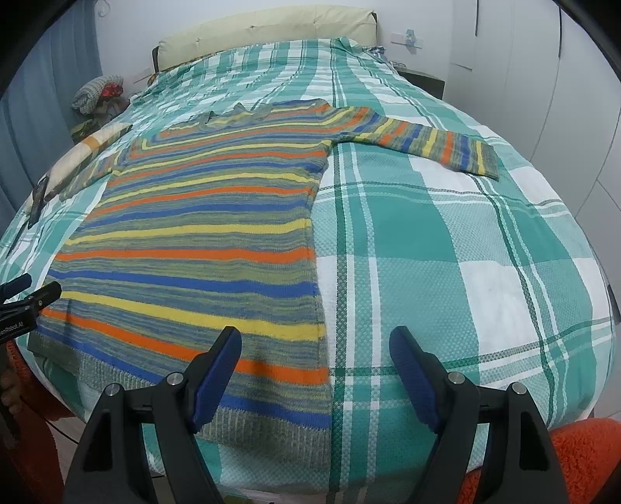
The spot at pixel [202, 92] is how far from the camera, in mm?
~754 millimeters
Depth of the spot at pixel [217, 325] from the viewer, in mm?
~143 millimeters
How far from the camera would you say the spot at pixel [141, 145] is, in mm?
~369 millimeters
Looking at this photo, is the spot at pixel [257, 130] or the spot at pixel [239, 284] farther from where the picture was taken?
The spot at pixel [257, 130]
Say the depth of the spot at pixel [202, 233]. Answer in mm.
~191 millimeters
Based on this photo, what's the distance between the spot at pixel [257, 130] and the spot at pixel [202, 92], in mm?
~808 millimeters
